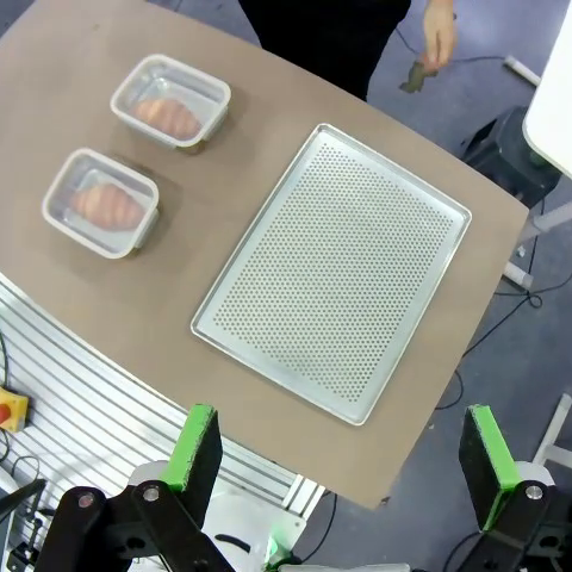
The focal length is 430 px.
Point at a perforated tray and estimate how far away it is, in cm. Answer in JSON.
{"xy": [321, 294], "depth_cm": 66.9}
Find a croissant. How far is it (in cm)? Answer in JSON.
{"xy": [106, 205], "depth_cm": 59.5}
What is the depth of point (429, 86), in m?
1.720
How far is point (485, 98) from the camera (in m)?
1.752
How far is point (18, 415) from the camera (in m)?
0.657
